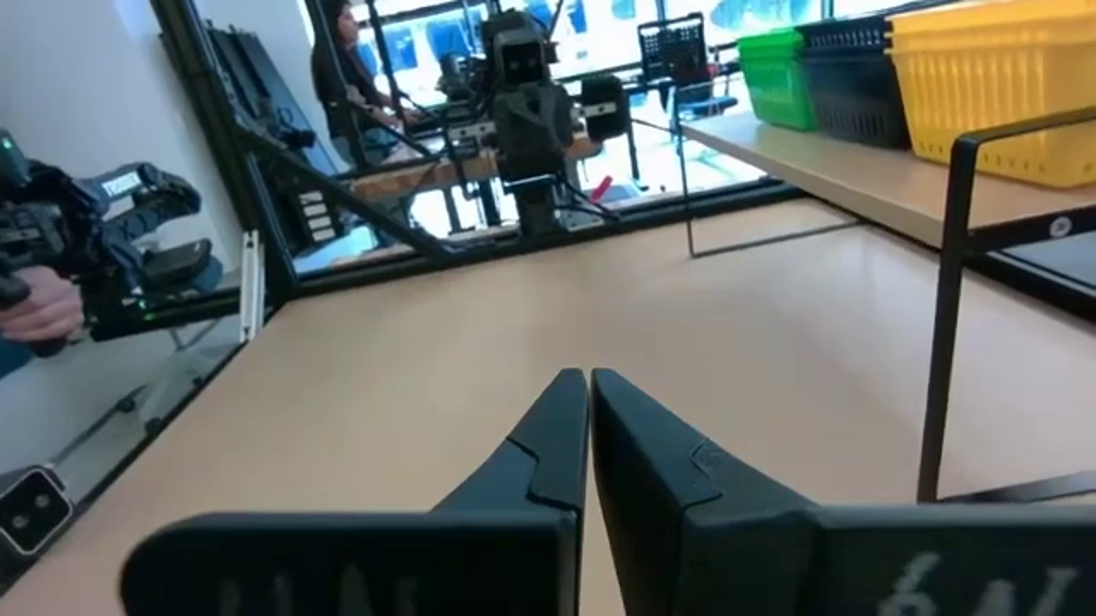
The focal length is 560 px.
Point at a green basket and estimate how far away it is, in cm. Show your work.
Location: (766, 50)
Edges: (768, 33), (782, 125)
Size in the image = sqrt((782 - 768)^2 + (125 - 33)^2) = 93 px
Actual size ≈ 6.9 cm
Distance from the camera = focal length * actual size / size in the image = 560 * 6.9 / 93 = 41.5 cm
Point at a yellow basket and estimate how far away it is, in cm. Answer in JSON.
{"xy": [964, 40], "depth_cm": 25.2}
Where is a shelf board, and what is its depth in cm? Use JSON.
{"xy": [881, 182], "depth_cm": 28.0}
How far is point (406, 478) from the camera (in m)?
0.380
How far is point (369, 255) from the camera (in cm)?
78.4
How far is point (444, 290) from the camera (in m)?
0.688
